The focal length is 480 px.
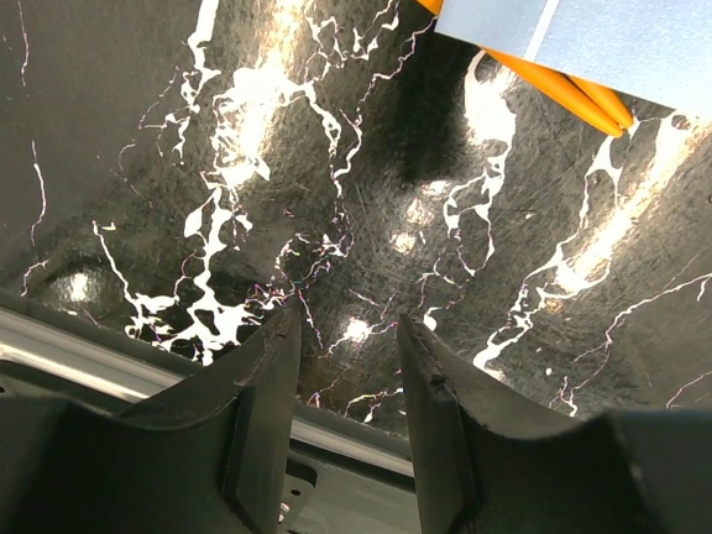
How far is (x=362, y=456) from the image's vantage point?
29.1cm

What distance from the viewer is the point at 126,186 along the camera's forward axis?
7.88 inches

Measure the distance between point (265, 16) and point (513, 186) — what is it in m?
0.106

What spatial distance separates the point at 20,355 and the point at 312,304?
0.177 meters

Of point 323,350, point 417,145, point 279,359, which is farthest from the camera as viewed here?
point 323,350

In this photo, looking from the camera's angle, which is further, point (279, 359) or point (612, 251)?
point (612, 251)

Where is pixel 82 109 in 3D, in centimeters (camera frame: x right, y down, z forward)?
(-10.6, -6.1, 18.4)

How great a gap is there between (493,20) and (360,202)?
0.080 meters

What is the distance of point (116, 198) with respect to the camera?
0.668 feet

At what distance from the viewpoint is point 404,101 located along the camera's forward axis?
168 mm

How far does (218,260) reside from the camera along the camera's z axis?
216 millimetres

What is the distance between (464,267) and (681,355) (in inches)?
4.31

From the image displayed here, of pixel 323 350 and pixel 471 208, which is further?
pixel 323 350

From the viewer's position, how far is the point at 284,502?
30.8 cm

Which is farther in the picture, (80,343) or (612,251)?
(80,343)

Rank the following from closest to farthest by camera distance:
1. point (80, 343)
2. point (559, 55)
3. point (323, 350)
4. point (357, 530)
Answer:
point (559, 55) < point (323, 350) < point (80, 343) < point (357, 530)

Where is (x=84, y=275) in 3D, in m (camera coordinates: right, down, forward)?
(-0.130, 0.004, 0.230)

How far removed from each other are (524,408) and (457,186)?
118 millimetres

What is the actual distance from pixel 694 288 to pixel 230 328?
20.6cm

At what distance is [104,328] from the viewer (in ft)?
0.817

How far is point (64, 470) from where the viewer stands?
0.035m

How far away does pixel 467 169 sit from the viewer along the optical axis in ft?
0.589

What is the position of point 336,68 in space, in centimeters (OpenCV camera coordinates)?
(-0.7, -6.8, 16.5)
